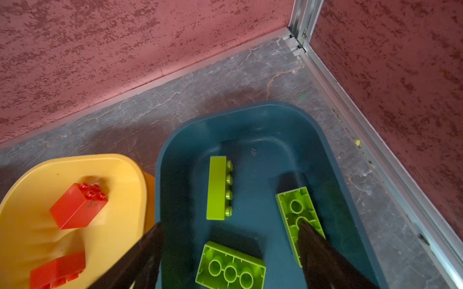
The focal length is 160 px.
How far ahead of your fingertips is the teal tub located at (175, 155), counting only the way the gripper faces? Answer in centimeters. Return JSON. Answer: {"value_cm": 9.3}
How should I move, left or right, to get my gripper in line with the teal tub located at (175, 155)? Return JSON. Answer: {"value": "left"}
